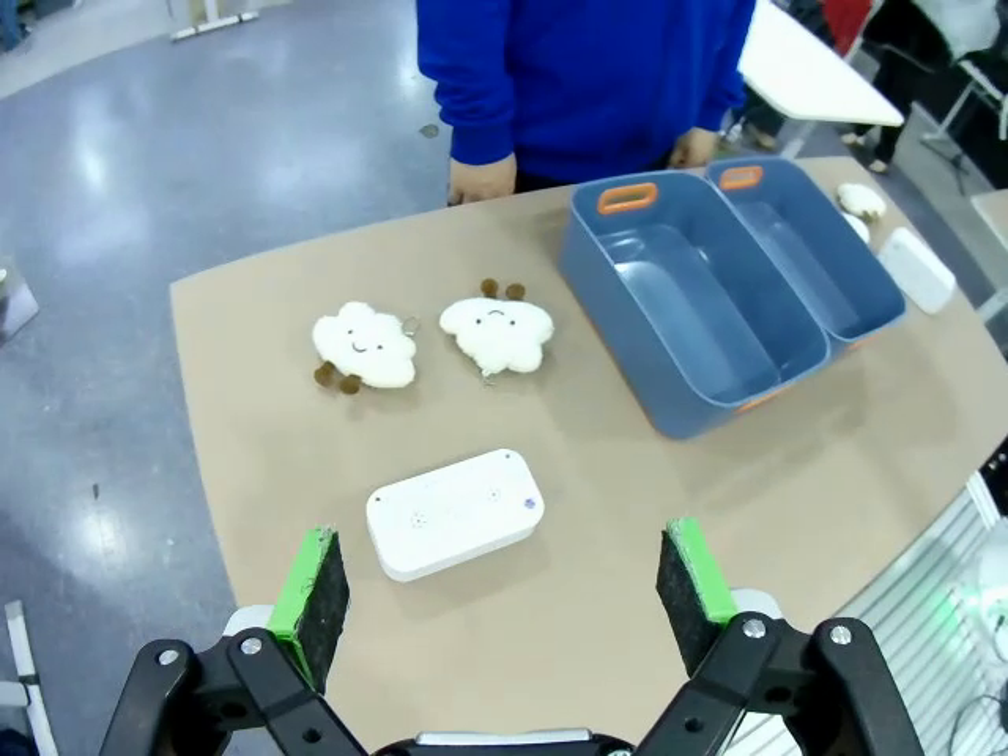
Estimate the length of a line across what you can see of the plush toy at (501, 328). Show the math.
True size ≈ 9.3 cm
Opposite edges: (473, 297), (536, 368)
Size in pixels = √((536 − 473)² + (368 − 297)²) = 95 px
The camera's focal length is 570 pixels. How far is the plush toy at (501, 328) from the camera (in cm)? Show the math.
Depth = focal length × true size ÷ size in pixels = 570 × 9.3 ÷ 95 = 55.8 cm
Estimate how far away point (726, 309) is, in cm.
64.0
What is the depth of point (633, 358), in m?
0.55
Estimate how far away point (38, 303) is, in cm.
139.1
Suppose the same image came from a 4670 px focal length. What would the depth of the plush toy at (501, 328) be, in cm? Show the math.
Depth = focal length × true size ÷ size in pixels = 4670 × 9.3 ÷ 95 = 457.2 cm
